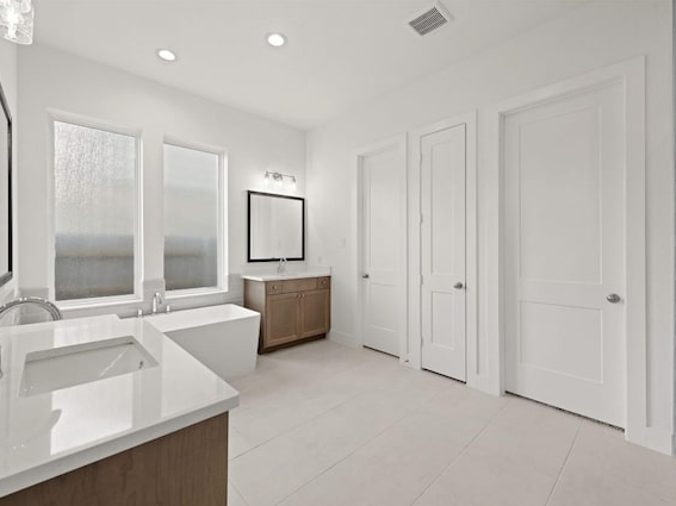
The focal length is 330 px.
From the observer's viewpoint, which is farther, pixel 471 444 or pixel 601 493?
pixel 471 444

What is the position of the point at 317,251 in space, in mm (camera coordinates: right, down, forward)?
(-284, -14, 4516)

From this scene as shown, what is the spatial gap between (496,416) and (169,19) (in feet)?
12.3

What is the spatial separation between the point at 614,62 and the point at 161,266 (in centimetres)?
403

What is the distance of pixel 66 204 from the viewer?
2.88 metres

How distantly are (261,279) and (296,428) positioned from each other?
5.76 feet

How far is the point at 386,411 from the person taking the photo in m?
2.48

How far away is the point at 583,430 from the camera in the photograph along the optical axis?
2.27 m

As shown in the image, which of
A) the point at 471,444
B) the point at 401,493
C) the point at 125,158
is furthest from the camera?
the point at 125,158

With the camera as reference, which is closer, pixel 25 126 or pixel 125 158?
pixel 25 126

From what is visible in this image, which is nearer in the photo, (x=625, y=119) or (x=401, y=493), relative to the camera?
(x=401, y=493)

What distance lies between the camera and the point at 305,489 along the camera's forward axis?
1.67 m

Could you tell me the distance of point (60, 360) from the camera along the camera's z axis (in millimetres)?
1254

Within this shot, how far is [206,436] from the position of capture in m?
0.84

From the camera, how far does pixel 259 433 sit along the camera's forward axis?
2.15m

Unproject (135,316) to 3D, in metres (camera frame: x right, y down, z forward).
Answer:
(-1.98, 0.62, 3.18)

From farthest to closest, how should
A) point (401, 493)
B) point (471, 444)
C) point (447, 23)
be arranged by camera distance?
point (447, 23) → point (471, 444) → point (401, 493)

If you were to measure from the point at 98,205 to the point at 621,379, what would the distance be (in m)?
4.41

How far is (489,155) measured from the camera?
2.80 meters

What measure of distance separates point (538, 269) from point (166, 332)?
9.85 feet

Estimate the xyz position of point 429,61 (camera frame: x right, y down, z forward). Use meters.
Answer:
(0.81, -1.71, 2.99)

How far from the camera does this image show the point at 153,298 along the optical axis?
3.27 meters

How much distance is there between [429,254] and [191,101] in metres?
2.99
